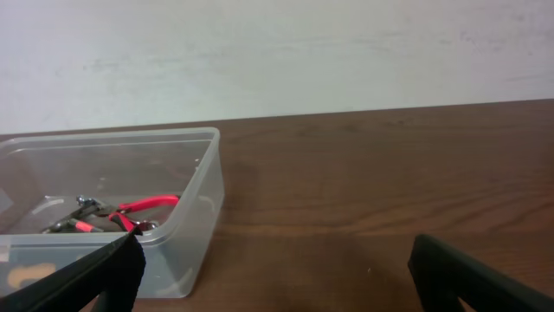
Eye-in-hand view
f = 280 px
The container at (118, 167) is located 15 inches from the end effector's fingertips.
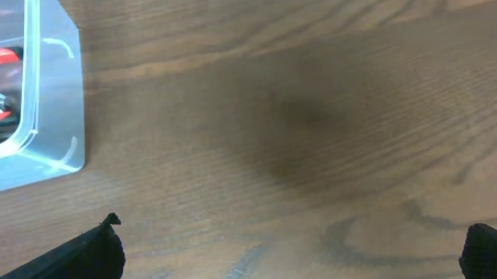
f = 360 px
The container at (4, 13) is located 15 inches from the end effector's fingertips.
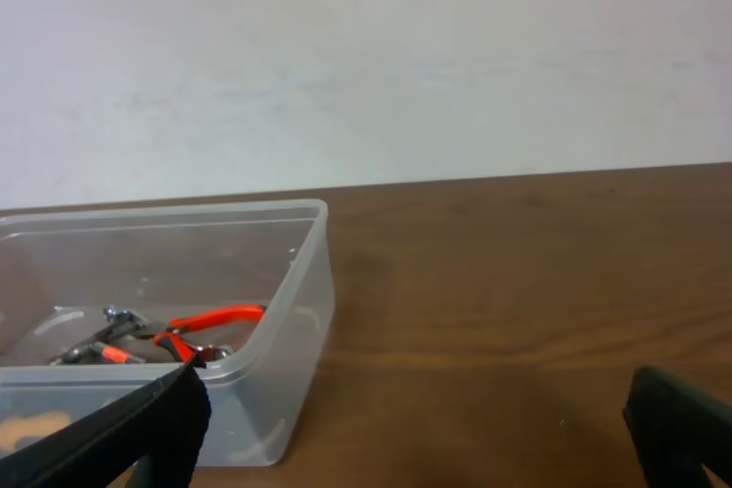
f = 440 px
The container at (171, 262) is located 15 inches from the end effector's fingertips.
